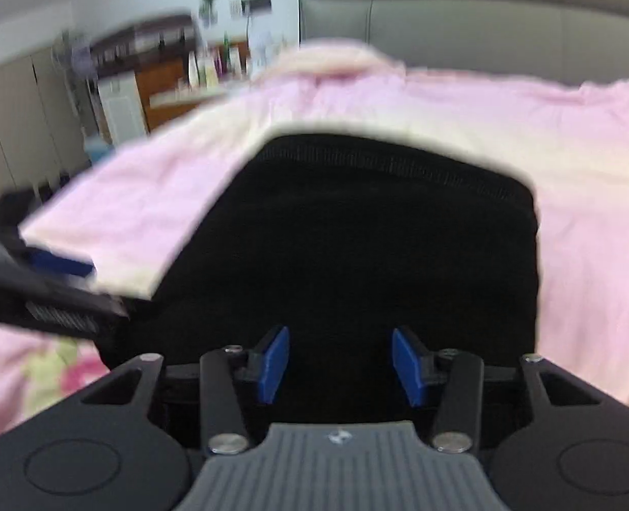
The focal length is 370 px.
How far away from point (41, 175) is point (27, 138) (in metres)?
0.30

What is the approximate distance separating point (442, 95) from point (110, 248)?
70.1 centimetres

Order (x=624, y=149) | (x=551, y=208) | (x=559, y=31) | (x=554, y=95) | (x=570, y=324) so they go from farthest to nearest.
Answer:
(x=559, y=31)
(x=554, y=95)
(x=624, y=149)
(x=551, y=208)
(x=570, y=324)

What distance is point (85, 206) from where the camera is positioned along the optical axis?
50.8 centimetres

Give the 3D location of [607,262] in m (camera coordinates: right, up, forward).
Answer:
(0.280, -0.009, 0.291)

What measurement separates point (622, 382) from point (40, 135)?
9.974 ft

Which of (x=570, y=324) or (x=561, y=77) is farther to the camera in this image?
(x=561, y=77)

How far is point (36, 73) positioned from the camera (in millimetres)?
1921

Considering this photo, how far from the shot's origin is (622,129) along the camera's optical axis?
21.21 inches

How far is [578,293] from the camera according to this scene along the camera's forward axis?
0.886ft

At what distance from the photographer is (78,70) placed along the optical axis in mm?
2000

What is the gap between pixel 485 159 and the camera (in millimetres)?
489

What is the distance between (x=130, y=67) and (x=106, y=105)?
36.4 centimetres

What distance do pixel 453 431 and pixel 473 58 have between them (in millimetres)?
1246

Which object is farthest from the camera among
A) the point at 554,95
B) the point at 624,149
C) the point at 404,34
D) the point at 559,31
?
the point at 404,34

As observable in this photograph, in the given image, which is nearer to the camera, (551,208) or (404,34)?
(551,208)

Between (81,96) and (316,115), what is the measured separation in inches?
97.75

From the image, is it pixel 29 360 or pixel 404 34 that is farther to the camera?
pixel 404 34

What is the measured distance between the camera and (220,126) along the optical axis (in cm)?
71.4

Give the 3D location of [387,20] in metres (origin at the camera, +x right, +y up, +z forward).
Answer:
(0.240, 0.817, 1.137)

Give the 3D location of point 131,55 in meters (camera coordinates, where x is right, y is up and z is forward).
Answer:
(-0.927, 0.974, 1.560)

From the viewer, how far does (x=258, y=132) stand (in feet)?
2.30

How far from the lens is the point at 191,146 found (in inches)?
25.60
